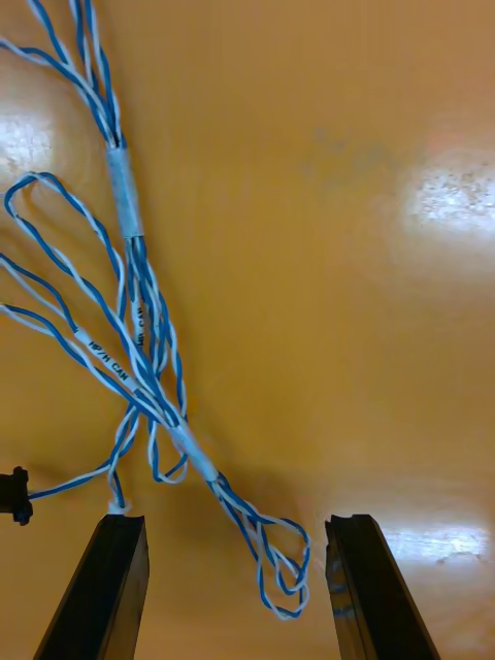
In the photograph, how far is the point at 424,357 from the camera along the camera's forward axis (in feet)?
0.373

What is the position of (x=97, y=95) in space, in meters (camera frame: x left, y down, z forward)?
(0.031, -0.052, 0.090)

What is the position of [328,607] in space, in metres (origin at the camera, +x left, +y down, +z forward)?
(-0.030, 0.093, 0.134)

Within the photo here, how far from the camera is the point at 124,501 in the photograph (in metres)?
0.118

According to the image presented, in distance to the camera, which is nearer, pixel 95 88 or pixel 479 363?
pixel 95 88

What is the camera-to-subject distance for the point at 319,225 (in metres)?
0.103

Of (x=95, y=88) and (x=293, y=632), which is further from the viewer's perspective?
(x=293, y=632)

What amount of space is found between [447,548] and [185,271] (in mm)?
121

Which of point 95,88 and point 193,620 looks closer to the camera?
point 95,88

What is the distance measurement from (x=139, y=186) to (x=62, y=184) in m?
0.018

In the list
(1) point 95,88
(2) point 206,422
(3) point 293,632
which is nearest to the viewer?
(1) point 95,88

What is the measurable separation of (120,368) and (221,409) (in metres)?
0.030

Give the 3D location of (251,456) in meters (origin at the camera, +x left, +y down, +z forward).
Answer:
(-0.004, 0.037, 0.118)

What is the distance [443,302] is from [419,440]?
0.137 ft

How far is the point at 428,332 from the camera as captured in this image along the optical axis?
112 millimetres

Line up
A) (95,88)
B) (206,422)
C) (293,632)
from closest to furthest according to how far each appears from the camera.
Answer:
(95,88)
(206,422)
(293,632)

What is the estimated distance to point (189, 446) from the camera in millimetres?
106

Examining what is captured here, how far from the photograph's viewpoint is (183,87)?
0.094 metres

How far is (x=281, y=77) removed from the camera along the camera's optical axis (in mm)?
95

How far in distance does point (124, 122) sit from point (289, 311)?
61mm

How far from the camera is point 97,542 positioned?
9.1cm

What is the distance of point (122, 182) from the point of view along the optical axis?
9.3 cm

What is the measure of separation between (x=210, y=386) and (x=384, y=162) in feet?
0.239
